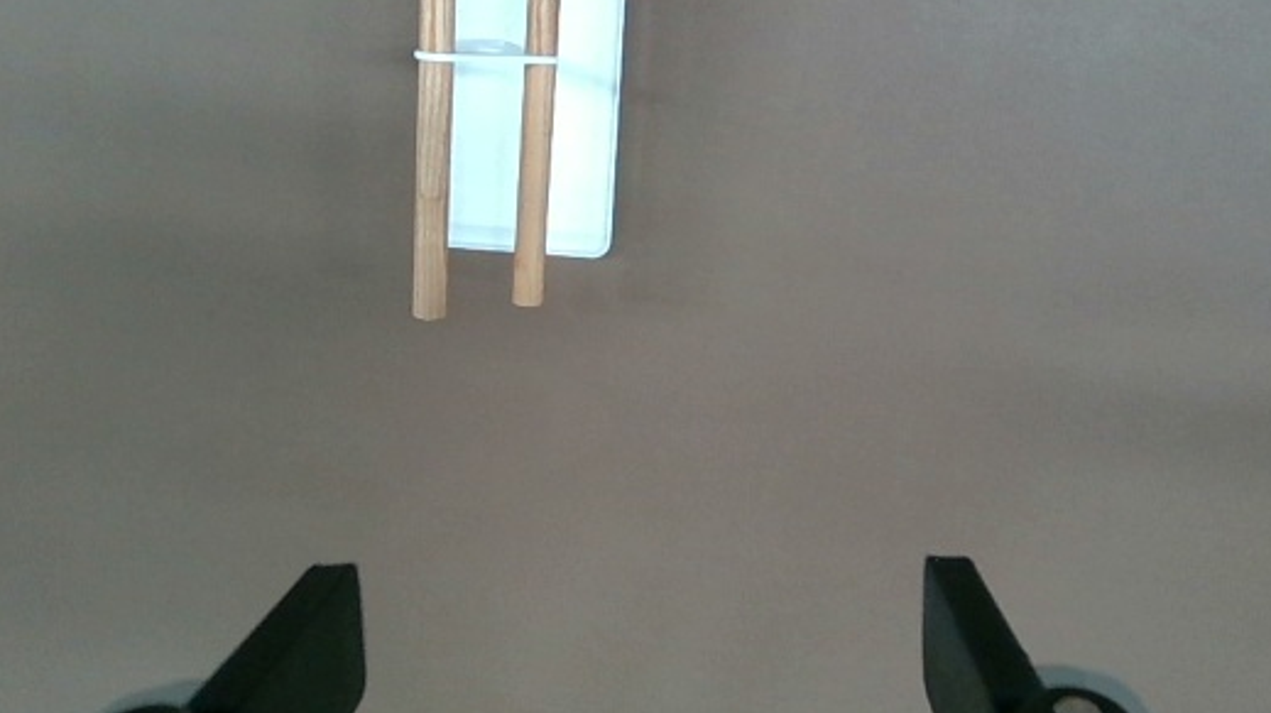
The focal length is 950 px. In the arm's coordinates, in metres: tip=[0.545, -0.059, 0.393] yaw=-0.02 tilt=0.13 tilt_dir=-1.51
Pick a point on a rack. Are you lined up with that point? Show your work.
Rack: at (579, 35)
Spot straight below the gripper: (682, 177)
Gap right in the image ≈ -0.056 m
Gap up in the image ≈ 0.082 m
Image right, in the arm's axes = (cos(yaw), sin(yaw)) = (cos(-0.02), sin(-0.02)) = (1.000, -0.020)
Image up, in the arm's axes = (-sin(yaw), cos(yaw)) = (0.020, 1.000)
Move = gap right * image right + gap up * image up = -0.056 * (1.000, -0.020) + 0.082 * (0.020, 1.000) = (-0.054, 0.083) m
Target = tip + move = (0.545, -0.059) + (-0.054, 0.083) = (0.491, 0.024) m
Distance to move = sqrt((-0.054)^2 + 0.083^2) = 0.099 m
Lined up (within 0.02 m)? 0.099 >= 0.02, so no
